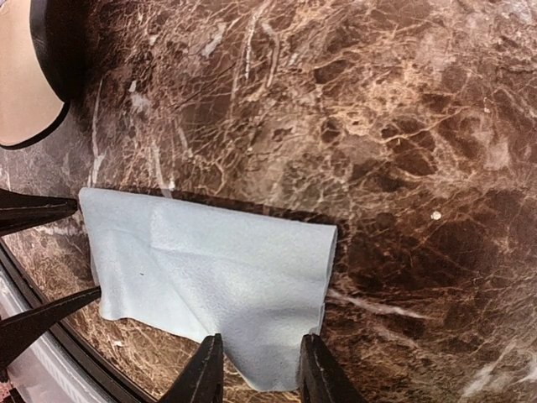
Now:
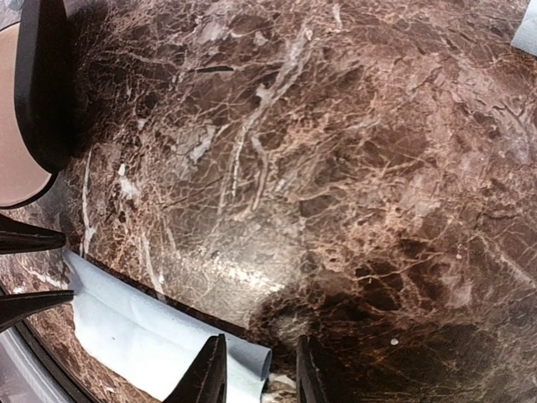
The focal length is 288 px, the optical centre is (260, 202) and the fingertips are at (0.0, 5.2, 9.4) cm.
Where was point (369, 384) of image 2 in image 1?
[414, 277]
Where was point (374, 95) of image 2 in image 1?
out of view
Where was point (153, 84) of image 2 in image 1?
[164, 4]
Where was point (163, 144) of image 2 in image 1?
[174, 51]
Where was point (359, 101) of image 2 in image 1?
out of view
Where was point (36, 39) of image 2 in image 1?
out of view
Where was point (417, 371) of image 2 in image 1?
[467, 255]
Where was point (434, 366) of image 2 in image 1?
[484, 247]
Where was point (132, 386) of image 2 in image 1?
[141, 332]
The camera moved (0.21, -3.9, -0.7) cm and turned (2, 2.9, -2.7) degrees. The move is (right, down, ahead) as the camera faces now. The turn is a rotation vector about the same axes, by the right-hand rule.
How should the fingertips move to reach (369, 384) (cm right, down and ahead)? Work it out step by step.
Same point in image 1: (414, 277)
Lens distortion: too large to triangulate
Depth by eye ≈ 8.7 cm
Right of the camera ≈ 4.0 cm
Down from the camera ≈ 6.7 cm
Offset = (right, down, depth) - fingertips = (4.0, 6.7, 8.7) - (0.0, 5.2, 9.4) = (4.0, 1.5, -0.7) cm
Between the fingers? maybe
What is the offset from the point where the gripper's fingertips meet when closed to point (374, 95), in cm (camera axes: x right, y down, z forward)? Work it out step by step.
Same point in image 1: out of view, so can't triangulate
Depth by eye ≈ 8.4 cm
Right of the camera ≈ 3.7 cm
Down from the camera ≈ -3.5 cm
Offset = (right, down, depth) - fingertips = (3.7, -3.5, 8.4) - (0.0, 5.2, 9.4) = (3.7, -8.7, -1.0) cm
Between the fingers? no
